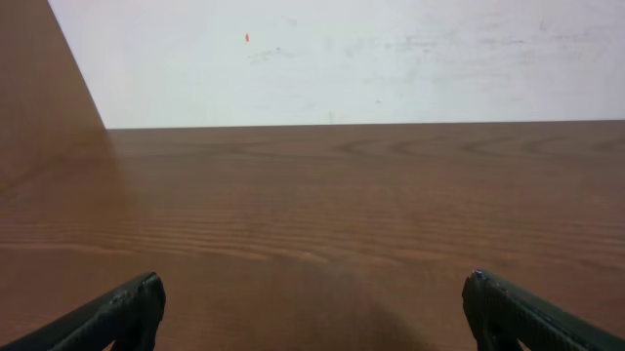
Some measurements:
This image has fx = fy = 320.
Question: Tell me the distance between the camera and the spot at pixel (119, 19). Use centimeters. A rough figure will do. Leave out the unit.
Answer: 53

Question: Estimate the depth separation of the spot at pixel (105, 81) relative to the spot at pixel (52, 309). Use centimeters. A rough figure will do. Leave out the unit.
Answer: 31

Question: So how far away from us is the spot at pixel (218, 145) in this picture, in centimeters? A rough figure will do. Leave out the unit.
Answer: 56

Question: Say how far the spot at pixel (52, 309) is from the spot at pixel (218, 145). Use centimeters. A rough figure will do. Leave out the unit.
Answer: 33

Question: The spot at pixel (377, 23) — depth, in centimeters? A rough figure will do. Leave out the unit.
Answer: 49

